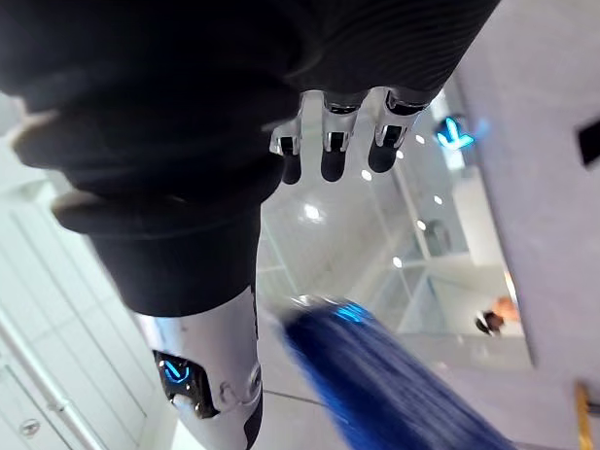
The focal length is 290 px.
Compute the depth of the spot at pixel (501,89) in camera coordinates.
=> 16 in
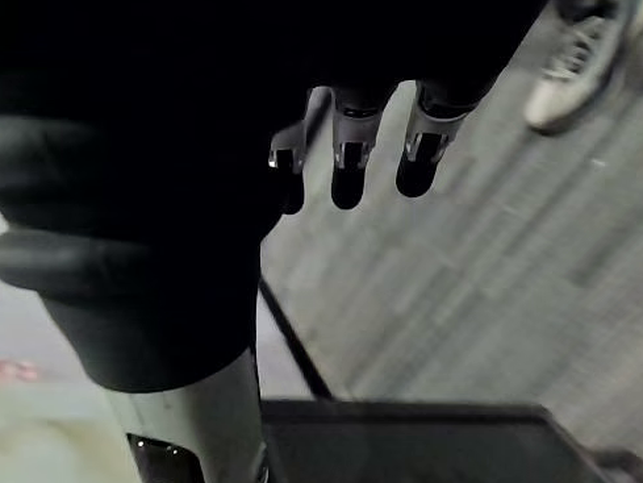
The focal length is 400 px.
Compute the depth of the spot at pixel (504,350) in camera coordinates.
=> 26 in
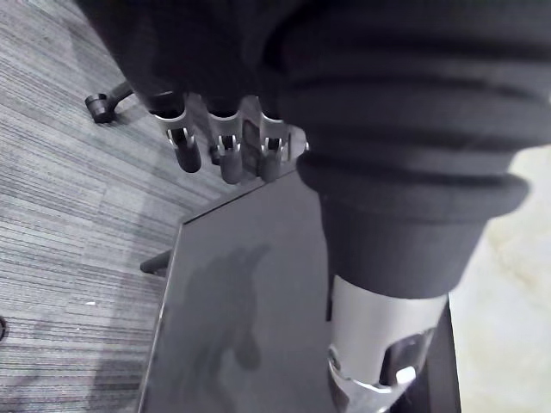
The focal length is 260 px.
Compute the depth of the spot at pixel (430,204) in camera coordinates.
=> 2 in
